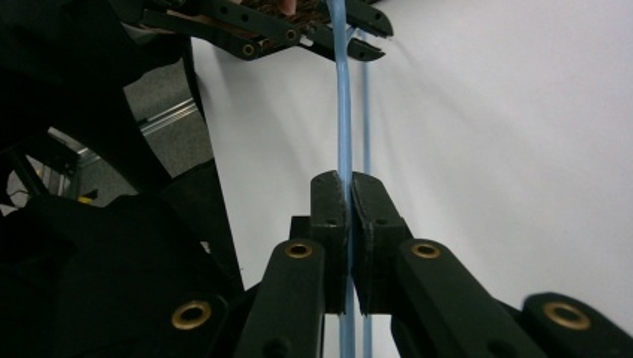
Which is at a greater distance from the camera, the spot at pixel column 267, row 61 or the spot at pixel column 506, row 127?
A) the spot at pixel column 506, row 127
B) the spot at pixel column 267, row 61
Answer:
B
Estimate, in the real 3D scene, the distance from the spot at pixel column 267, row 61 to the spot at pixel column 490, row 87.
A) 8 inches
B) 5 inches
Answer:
A
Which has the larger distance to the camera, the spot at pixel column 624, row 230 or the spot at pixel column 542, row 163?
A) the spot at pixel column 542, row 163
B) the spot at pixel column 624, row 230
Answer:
A
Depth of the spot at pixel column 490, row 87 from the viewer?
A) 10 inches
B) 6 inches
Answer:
A
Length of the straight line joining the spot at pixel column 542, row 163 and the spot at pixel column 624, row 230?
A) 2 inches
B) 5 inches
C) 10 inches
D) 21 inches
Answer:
A
